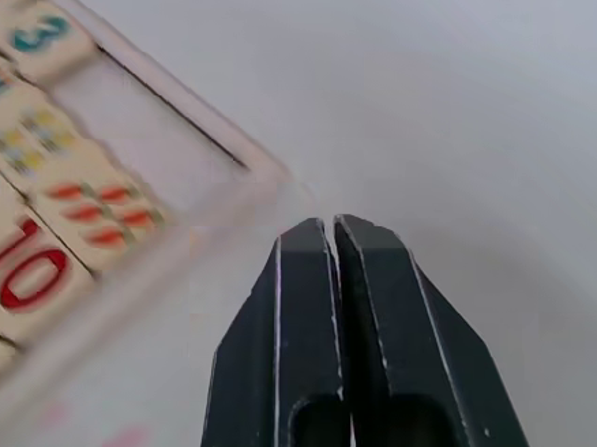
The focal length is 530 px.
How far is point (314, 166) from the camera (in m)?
0.171
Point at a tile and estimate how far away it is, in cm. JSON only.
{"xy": [41, 40], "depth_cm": 19.4}
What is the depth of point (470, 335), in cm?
6.7
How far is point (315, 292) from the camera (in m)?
0.070
